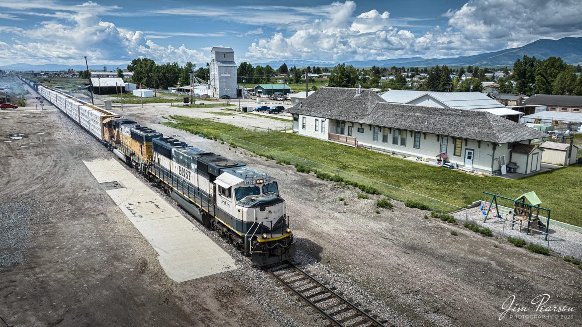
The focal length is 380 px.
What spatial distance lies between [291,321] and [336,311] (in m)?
1.70

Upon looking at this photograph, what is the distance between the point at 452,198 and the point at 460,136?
9.78m

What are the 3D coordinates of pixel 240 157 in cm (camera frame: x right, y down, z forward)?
(-518, -59, 3875)

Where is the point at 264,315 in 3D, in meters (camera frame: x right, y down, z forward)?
(-0.95, 5.41, 13.45)

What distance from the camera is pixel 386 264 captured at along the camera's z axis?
17328mm

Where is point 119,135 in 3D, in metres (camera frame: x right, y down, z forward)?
(-16.83, -2.70, 36.97)

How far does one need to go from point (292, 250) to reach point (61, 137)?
45.5 metres

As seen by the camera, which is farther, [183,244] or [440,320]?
[183,244]

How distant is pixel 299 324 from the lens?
12.9m

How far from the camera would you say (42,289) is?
14.9m

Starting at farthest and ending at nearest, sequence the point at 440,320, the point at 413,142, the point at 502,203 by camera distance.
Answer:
the point at 413,142 > the point at 502,203 > the point at 440,320

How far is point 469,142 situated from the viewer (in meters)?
35.4

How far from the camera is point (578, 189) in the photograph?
30.0 m

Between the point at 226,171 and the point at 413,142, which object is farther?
the point at 413,142

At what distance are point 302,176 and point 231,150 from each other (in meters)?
12.8

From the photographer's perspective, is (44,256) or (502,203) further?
(502,203)

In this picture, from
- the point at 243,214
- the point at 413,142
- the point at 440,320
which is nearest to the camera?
the point at 440,320

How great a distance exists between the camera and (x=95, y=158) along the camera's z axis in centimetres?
3831

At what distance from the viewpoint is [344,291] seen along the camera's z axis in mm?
14969

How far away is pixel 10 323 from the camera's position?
12820 mm

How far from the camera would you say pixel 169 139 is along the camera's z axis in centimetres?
2819

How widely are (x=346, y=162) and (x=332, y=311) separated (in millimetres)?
25390

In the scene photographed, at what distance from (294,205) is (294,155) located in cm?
1600
